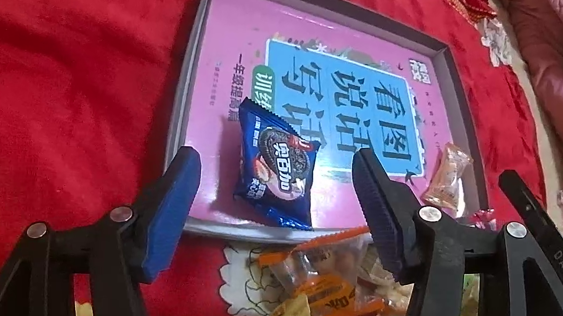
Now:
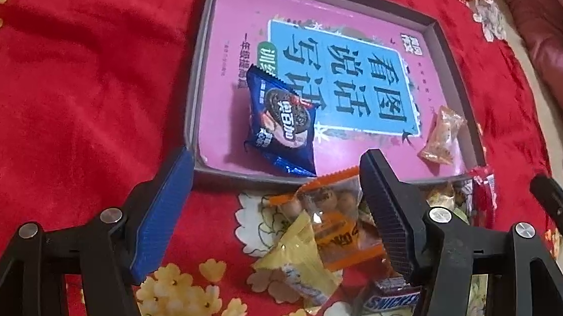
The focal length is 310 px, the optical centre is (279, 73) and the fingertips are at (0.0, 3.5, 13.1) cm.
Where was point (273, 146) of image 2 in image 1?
[267, 198]
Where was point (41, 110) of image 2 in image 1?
[6, 134]
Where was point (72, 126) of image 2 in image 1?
[38, 156]
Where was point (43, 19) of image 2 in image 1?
[9, 26]
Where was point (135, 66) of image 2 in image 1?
[111, 89]
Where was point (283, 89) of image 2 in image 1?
[280, 127]
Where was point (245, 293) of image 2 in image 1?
out of view
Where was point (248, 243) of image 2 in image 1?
[234, 302]
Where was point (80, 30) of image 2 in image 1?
[50, 41]
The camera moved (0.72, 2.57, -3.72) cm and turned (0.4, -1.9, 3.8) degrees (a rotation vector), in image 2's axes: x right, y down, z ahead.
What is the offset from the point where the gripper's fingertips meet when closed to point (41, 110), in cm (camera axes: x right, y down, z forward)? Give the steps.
Match in image 1: (6, 134)
Lens distortion: too large to triangulate
Depth by eye ≈ 17.7 cm
Right of the camera ≈ -17.4 cm
Down from the camera ≈ 2.7 cm
From the fingertips = (right, down, depth) − fingertips = (-17.4, 2.7, 17.7) − (0.0, 3.5, 13.1) = (-17.4, -0.8, 4.6) cm
Between the fingers? no
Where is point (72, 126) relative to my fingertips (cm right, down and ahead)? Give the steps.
Match in image 1: (38, 156)
Lens distortion: too large to triangulate
Depth by eye ≈ 17.9 cm
Right of the camera ≈ -14.4 cm
Down from the camera ≈ 3.7 cm
From the fingertips = (right, down, depth) − fingertips = (-14.4, 3.7, 17.9) − (0.0, 3.5, 13.1) = (-14.4, 0.2, 4.8) cm
Between the fingers? no
